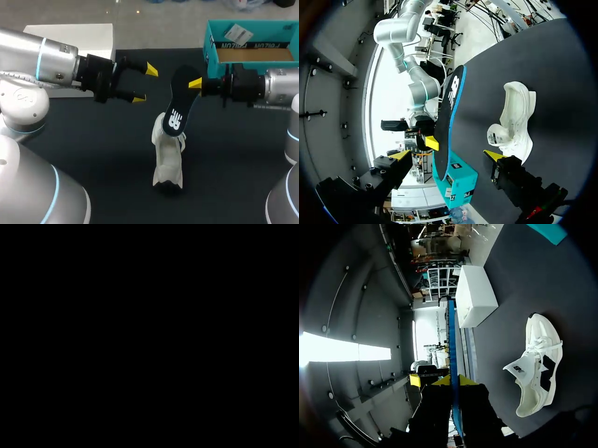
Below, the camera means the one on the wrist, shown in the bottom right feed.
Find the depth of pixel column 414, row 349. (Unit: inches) 185.1 in.
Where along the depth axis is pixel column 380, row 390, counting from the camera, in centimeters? 193.7 cm.
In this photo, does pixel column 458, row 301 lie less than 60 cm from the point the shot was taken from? No.
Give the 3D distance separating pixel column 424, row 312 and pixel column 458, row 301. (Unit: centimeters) 463.0 cm.
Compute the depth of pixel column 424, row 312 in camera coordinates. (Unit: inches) 195.7 in.
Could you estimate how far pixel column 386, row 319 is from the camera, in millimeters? 3330 mm.
